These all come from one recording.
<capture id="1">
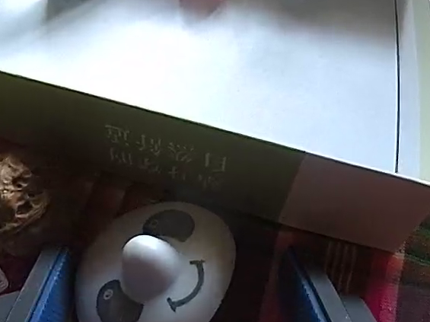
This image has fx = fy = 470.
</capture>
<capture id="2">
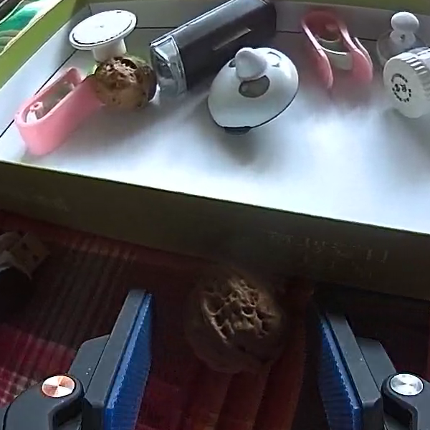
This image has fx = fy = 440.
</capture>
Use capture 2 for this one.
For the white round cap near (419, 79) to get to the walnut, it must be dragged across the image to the left.
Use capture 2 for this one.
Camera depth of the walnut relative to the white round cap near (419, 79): closer.
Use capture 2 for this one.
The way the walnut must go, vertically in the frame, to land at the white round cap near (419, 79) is up.
